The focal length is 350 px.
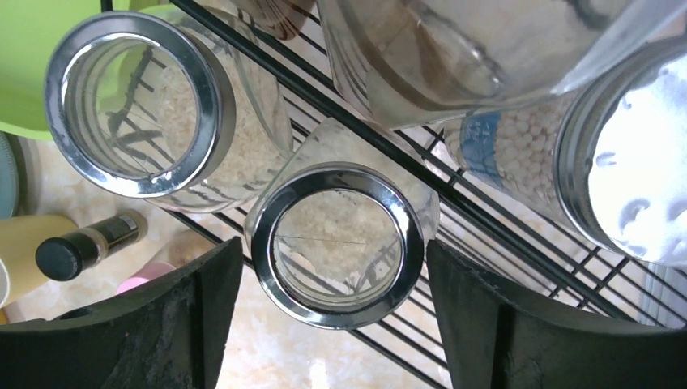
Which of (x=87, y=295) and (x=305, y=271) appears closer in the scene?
(x=305, y=271)

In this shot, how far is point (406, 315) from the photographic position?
0.415 meters

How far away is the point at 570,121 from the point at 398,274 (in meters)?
0.078

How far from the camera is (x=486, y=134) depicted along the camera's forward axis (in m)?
0.148

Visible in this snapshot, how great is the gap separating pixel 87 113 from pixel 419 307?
373 millimetres

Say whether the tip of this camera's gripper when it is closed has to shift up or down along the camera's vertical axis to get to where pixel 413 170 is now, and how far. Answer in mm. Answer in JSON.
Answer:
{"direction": "up", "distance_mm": 30}

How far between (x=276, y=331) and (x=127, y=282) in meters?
0.187

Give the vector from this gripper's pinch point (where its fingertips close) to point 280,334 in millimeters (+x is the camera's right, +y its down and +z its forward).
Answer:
(-74, 148, 279)

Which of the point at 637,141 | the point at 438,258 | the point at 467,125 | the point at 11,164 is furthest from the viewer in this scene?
the point at 11,164

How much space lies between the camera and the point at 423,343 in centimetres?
42.2

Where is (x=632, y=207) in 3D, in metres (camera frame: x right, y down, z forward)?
(0.070, 0.002, 0.084)

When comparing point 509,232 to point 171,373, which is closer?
point 171,373

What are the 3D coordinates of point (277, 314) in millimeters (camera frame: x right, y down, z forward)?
(-80, 141, 422)

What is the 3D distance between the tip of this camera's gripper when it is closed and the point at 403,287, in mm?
33

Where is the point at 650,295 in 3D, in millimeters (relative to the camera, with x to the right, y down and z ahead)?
(342, 109, 385)

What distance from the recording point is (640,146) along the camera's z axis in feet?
0.265

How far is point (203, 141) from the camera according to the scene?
0.130 metres

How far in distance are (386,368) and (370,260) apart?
349 millimetres

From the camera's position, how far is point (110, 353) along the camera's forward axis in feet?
0.206

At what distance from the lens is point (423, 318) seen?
415 millimetres

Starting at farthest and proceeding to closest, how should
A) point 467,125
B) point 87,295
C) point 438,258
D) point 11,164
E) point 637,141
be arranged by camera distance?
point 87,295, point 11,164, point 467,125, point 438,258, point 637,141

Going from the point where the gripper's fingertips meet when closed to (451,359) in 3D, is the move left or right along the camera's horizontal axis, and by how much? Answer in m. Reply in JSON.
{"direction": "right", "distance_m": 0.040}

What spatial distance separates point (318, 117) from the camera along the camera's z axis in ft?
1.199

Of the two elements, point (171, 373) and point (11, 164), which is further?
point (11, 164)

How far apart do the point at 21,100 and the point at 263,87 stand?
0.353 meters

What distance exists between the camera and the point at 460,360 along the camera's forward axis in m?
0.108

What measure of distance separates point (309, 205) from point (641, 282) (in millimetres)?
444
